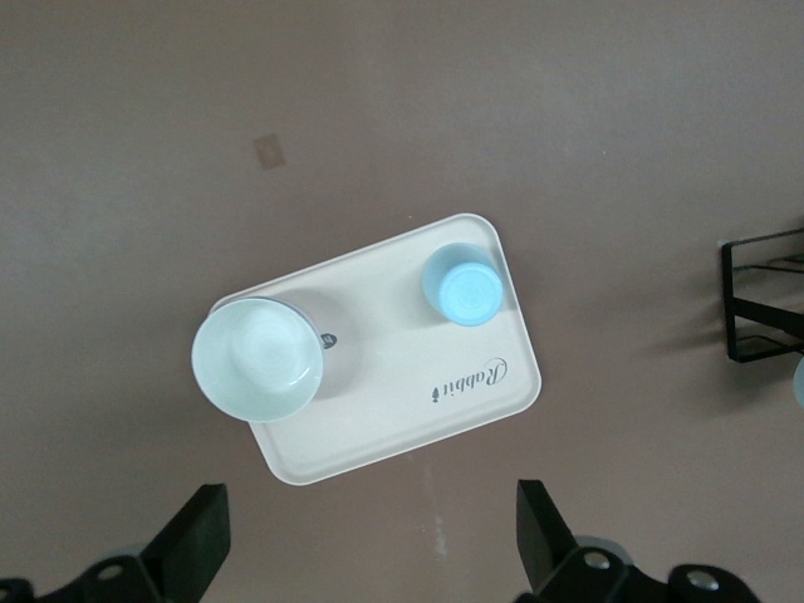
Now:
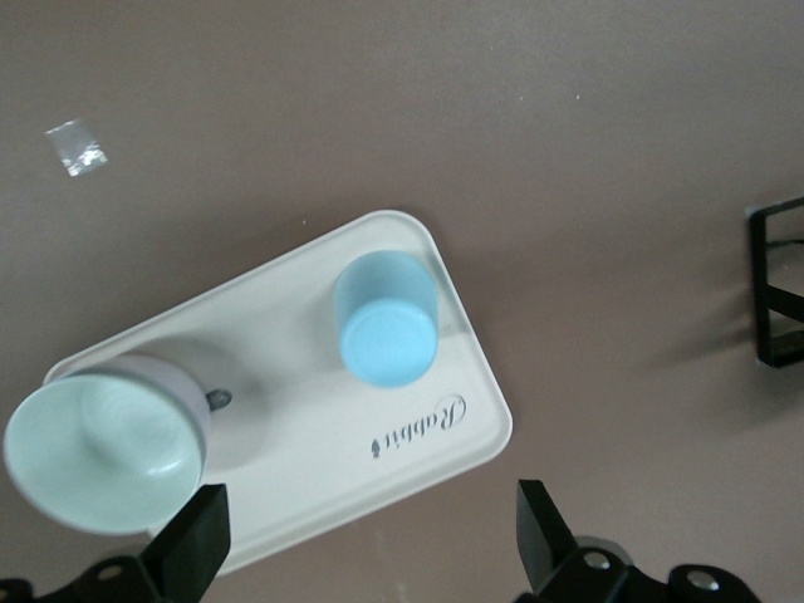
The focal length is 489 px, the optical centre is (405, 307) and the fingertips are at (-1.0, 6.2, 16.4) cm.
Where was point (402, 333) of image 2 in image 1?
[482, 286]
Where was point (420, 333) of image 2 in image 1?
[493, 287]
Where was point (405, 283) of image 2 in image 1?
[482, 258]
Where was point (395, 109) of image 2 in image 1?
[481, 148]
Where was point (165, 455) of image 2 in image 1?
[285, 375]
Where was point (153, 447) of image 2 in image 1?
[277, 368]
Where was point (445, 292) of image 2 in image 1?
[502, 278]
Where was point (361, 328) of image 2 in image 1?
[454, 280]
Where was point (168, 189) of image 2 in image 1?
[323, 185]
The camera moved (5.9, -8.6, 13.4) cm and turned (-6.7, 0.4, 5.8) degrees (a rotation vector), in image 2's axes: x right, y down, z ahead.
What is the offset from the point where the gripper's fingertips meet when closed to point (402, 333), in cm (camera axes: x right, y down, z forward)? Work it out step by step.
Same point in image 1: (482, 286)
Lens distortion: small
Corrected for the turn = (482, 286) rotated by (6.7, -0.4, -5.8) degrees = (474, 221)
Parallax in y = 221 - 333 = -112 px
Pixels from centre = 221 - 307 = -86 px
Depth = (focal length * move down - pixels from centre * move ahead) / parallax = (489 * (-8.6) - (-86) * 13.4) / (-112) = (-4205.4 - (-1152.4)) / (-112) = -3053 / (-112) = 27.3 cm
Right of the camera = (x - centre x) * depth / focal length = (402 - 405) * 27.3 / 489 = -0.2 cm
Down from the camera = (y - centre y) * depth / focal length = (333 - 307) * 27.3 / 489 = 1.5 cm
Offset = (right, down, depth) - fingertips = (-0.2, 1.5, 27.3) - (-1.0, 6.2, 16.4) = (0.8, -4.7, 10.9) cm
Is that point where the fingertips would close? no
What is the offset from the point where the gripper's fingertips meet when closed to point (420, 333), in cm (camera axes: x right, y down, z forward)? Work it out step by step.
Same point in image 1: (493, 287)
Lens distortion: small
Corrected for the turn = (493, 287) rotated by (6.7, -0.4, -5.8) degrees = (485, 221)
Parallax in y = 221 - 333 = -112 px
Pixels from centre = 221 - 307 = -86 px
Depth = (focal length * move down - pixels from centre * move ahead) / parallax = (489 * (-8.6) - (-86) * 13.4) / (-112) = (-4205.4 - (-1152.4)) / (-112) = -3053 / (-112) = 27.3 cm
Right of the camera = (x - centre x) * depth / focal length = (420 - 405) * 27.3 / 489 = 0.8 cm
Down from the camera = (y - centre y) * depth / focal length = (333 - 307) * 27.3 / 489 = 1.5 cm
Offset = (right, down, depth) - fingertips = (0.8, 1.5, 27.3) - (-1.0, 6.2, 16.4) = (1.8, -4.7, 10.9) cm
Is that point where the fingertips would close? no
